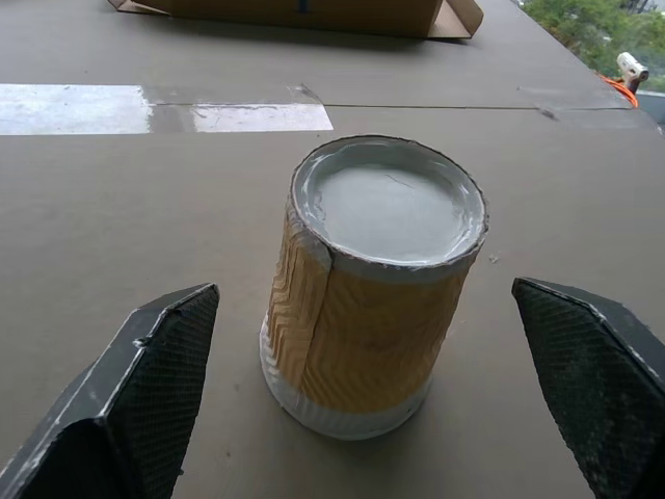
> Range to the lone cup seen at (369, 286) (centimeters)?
9.4 cm
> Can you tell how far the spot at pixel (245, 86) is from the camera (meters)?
0.299 m
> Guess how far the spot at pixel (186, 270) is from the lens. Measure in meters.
0.183 m
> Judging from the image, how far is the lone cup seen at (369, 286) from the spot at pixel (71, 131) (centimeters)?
23.4 cm
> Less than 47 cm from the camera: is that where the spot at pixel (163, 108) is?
Yes
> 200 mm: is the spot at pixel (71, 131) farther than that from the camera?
Yes
